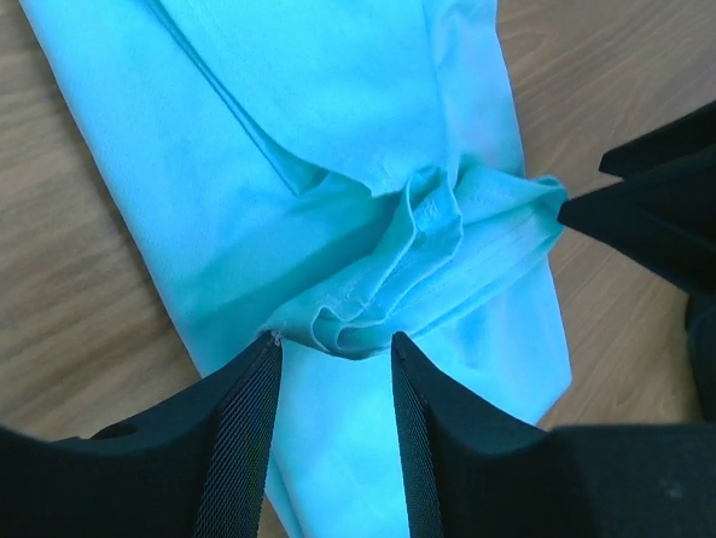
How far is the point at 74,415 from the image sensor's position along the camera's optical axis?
165 mm

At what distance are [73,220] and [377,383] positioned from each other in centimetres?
13.9

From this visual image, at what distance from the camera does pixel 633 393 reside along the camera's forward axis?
16.95 inches

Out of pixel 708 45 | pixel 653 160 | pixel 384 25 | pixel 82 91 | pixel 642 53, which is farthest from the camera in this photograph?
pixel 708 45

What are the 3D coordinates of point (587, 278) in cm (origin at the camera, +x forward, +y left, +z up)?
(36.7, -17.8, -0.8)

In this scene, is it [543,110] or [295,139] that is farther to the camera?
[543,110]

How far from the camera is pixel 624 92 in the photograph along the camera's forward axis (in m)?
0.384

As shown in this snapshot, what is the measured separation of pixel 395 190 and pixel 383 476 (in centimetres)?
13.1

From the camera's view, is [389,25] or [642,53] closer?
[389,25]

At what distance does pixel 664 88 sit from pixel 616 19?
0.100 m

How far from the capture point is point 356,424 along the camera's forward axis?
0.209m

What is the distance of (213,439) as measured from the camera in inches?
2.90

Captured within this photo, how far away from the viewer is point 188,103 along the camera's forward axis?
0.589 feet

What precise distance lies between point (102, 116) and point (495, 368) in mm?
218

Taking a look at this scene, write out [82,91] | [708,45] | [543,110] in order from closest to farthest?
1. [82,91]
2. [543,110]
3. [708,45]

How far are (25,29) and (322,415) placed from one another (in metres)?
0.172

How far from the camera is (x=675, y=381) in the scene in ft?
1.594

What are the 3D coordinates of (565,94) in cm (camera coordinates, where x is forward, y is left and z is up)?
(33.4, -14.6, 12.2)

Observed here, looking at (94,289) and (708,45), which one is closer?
(94,289)

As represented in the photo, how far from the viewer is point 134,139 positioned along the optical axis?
16.7 centimetres

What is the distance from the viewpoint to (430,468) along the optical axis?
0.215ft

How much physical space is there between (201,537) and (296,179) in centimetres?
15.3

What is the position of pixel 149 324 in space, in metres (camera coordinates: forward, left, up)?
(0.179, 0.080, -0.021)
